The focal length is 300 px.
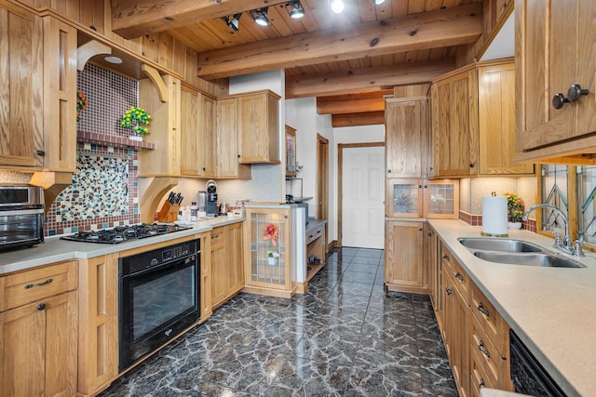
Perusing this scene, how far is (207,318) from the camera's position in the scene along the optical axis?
9.46ft

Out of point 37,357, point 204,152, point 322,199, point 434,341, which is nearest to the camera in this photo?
point 37,357

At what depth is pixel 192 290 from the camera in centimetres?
267

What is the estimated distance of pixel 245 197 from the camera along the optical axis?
12.8 ft

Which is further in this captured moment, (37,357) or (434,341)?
(434,341)

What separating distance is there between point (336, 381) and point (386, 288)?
6.13 ft

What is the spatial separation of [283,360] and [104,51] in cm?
273

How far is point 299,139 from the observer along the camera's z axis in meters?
5.13

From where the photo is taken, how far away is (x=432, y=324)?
2.79 m

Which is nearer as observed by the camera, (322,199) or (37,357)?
(37,357)

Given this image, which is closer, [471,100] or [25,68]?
[25,68]

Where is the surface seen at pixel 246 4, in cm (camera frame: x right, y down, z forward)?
(-37, -140, 215)

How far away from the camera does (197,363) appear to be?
2.18 metres

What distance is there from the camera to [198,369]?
6.94 ft

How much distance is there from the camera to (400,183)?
3678 mm

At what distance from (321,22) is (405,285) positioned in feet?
9.95

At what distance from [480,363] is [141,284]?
2083 mm

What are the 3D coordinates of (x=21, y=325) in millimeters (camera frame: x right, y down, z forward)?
(-1420, 656, 1534)

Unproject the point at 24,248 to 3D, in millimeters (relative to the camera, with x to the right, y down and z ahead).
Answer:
(-1640, 302, 1790)

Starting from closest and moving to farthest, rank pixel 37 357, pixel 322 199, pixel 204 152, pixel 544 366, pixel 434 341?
pixel 544 366 < pixel 37 357 < pixel 434 341 < pixel 204 152 < pixel 322 199

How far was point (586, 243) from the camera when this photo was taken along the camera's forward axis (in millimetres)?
1743

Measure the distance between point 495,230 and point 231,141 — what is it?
2.88m

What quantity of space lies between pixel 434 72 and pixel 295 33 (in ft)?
6.06
